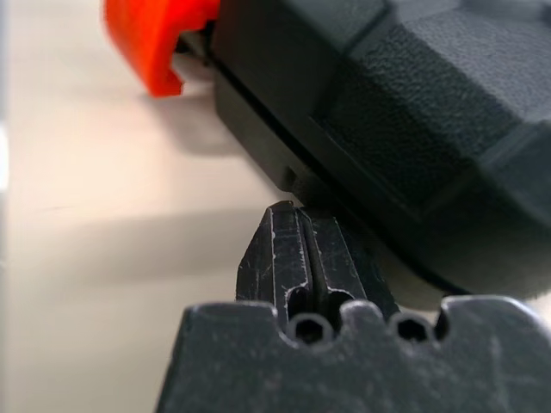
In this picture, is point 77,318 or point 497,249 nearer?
point 497,249

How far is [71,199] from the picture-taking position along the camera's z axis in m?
0.100

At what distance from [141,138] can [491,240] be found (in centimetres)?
10.3

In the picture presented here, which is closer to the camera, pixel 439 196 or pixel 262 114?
pixel 439 196

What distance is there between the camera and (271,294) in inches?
2.32

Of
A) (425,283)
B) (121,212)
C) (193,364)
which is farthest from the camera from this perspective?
(121,212)

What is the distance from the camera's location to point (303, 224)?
0.259 feet

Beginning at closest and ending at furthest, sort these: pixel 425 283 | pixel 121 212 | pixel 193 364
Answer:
pixel 193 364
pixel 425 283
pixel 121 212

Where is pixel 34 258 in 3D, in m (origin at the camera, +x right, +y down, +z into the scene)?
(-0.063, 0.015, 0.090)

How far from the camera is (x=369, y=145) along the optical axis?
2.63 inches

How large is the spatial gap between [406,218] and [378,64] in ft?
0.096

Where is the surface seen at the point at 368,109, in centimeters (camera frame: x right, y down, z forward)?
(1.8, -1.7, 6.4)

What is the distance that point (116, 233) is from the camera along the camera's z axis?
9.8 cm

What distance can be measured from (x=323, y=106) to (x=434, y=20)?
25mm

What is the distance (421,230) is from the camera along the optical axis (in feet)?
0.216

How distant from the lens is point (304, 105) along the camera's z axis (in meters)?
0.074

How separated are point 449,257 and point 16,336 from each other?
10.1 cm

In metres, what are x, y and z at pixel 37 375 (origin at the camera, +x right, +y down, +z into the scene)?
(-0.055, 0.041, 0.079)

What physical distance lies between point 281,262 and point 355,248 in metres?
0.016

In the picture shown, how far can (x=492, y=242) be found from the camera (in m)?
0.063

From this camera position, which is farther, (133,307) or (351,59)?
(133,307)

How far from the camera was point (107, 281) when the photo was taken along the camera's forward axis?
0.091 meters
